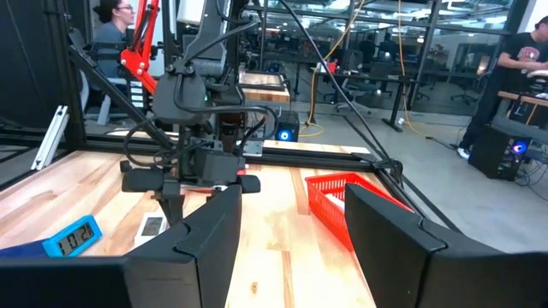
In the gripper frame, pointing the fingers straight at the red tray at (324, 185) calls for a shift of 8.4 cm right and 18.2 cm down.
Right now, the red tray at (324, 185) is 41.4 cm from the gripper tips.
